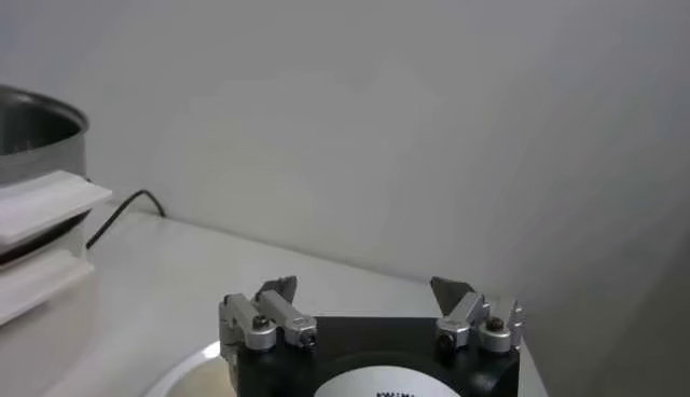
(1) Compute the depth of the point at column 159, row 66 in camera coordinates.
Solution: 54.8 cm
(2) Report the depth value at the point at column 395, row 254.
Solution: 58.9 cm
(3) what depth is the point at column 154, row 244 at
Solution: 50.9 cm
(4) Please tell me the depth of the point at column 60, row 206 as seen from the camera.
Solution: 22.3 cm
